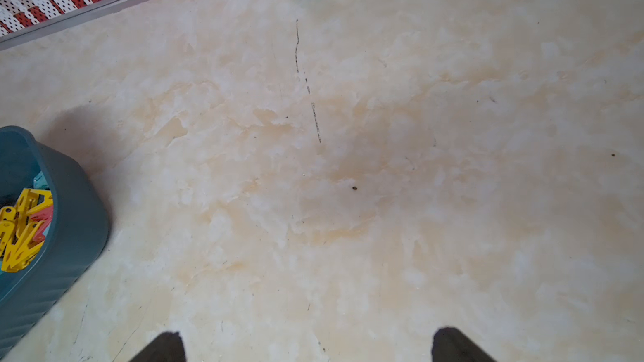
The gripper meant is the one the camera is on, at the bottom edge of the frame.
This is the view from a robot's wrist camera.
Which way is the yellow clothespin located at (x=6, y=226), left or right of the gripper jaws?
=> The answer is left.
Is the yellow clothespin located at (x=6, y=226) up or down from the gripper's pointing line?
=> Move the gripper down.
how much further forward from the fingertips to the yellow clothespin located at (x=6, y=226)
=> That'd be 19.7 cm.
